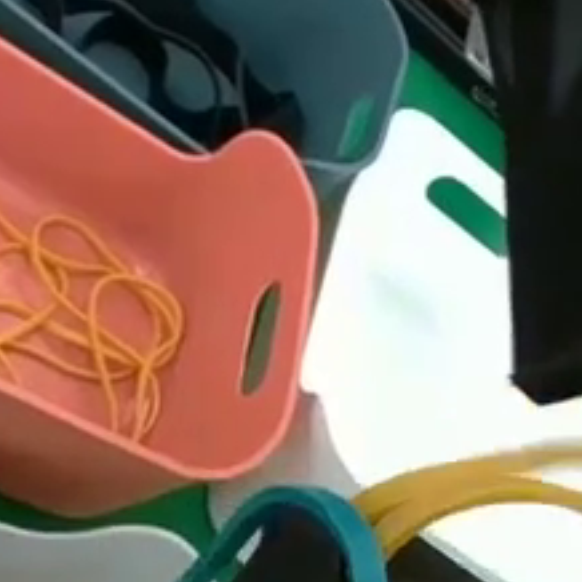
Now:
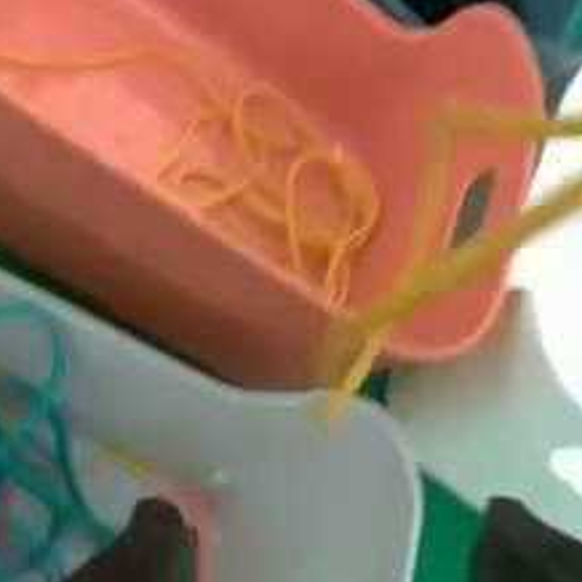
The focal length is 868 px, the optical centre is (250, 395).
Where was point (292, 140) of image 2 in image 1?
[93, 262]
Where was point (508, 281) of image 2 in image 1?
[299, 384]
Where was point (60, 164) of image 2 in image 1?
out of view
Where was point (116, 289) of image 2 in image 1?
out of view
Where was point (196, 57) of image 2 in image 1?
out of view
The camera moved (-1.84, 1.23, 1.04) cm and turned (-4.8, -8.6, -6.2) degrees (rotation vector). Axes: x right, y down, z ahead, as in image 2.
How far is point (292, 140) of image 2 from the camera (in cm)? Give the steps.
In image 1: (93, 262)
Lens distortion: small
Corrected for the turn = (93, 262) rotated by (4.8, 8.6, 6.2) degrees = (242, 180)
Shift in x = 242 - 292 = -50 px
Pixels from centre = 242 - 250 = -8 px
Depth = (focal length × move right - pixels from centre × move ahead) / shift = (868 × (-1.84) - (-8) × 1.04) / (-50) = (-1597.12 - (-8.32)) / (-50) = -1588.8 / (-50) = 31.8 cm
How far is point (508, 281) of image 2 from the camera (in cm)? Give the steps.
In image 1: (299, 384)
Lens distortion: small
Corrected for the turn = (299, 384) rotated by (4.8, 8.6, 6.2) degrees = (437, 323)
Shift in x = 437 - 508 = -71 px
Pixels from centre = 437 - 250 = 187 px
Depth = (focal length × move right - pixels from centre × move ahead) / shift = (868 × (-1.84) - 187 × 1.04) / (-71) = (-1597.12 - 194.48) / (-71) = -1791.6 / (-71) = 25.2 cm
